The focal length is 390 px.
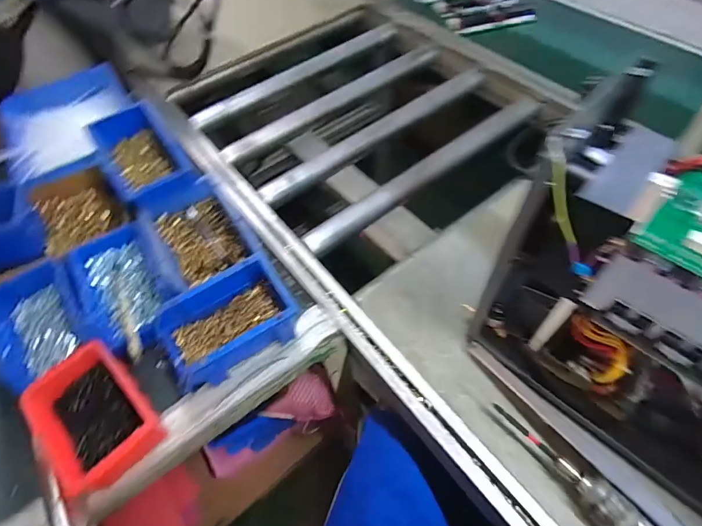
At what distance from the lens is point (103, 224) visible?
2.008 ft

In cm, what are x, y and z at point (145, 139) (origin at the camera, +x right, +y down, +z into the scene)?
(-33.3, -19.8, 65.2)

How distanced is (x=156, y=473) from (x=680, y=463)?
585mm

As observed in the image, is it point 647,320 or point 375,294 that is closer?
point 647,320

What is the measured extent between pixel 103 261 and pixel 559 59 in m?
1.002

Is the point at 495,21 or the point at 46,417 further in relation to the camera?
the point at 495,21

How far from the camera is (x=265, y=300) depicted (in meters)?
0.515

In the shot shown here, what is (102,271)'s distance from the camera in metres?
0.548

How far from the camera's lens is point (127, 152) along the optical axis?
2.066 feet

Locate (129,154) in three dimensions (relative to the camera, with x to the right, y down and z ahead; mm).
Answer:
(-348, -169, 631)

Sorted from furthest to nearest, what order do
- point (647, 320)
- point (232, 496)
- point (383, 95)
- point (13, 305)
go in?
1. point (383, 95)
2. point (232, 496)
3. point (13, 305)
4. point (647, 320)

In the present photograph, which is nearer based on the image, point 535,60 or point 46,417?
point 46,417

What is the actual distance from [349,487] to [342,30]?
3.476 feet

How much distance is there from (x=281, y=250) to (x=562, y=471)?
47.7 cm

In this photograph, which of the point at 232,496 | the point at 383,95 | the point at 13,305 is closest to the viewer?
the point at 13,305

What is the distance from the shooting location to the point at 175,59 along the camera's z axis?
102.1cm

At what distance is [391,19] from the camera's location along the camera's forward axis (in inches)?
41.33

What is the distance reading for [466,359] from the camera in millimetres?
516

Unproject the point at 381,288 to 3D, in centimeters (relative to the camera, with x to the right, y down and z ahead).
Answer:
(4.5, 4.0, 57.5)

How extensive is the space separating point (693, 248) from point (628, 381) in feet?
0.697

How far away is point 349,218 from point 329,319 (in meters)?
0.225

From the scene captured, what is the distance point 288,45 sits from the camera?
3.425 ft

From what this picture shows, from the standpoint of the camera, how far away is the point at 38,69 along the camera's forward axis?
0.892 metres
